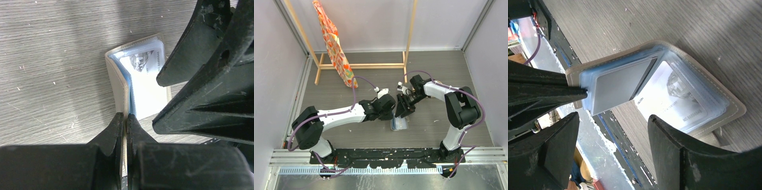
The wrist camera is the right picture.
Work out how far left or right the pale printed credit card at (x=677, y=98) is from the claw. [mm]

right by 58 mm

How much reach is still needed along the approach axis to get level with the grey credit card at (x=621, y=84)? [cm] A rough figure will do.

3 cm

